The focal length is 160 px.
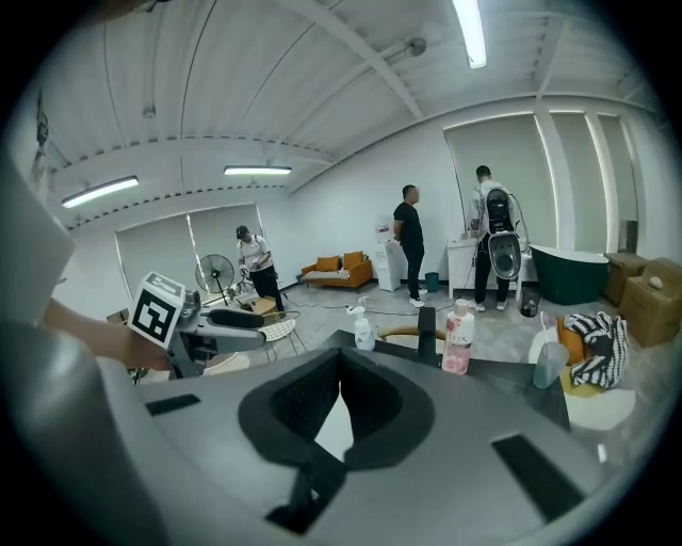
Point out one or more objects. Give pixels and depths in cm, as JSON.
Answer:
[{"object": "pink plastic bottle", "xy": [460, 339], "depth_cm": 29.4}]

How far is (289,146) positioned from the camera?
213.5cm

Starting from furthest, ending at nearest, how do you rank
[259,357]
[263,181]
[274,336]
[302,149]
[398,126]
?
[263,181] → [302,149] → [398,126] → [259,357] → [274,336]

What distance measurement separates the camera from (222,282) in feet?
9.198

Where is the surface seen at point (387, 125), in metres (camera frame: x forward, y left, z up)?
(1.968, -0.713, 2.280)

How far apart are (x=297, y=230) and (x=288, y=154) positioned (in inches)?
94.16

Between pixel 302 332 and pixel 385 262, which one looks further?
pixel 385 262

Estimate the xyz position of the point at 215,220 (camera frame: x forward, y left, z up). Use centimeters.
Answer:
(299.6, 283.2, 113.4)

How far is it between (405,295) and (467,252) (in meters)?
1.086

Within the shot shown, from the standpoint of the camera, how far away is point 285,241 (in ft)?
13.661

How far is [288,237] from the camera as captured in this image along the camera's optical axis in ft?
13.851

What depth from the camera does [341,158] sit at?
2.678 m

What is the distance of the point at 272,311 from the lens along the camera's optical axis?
1944 millimetres

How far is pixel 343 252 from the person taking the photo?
357.5cm

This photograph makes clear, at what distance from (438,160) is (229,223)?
4.290 m

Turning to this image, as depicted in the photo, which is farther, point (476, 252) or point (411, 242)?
point (411, 242)

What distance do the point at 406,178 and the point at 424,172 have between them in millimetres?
307

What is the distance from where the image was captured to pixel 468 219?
1.957 m
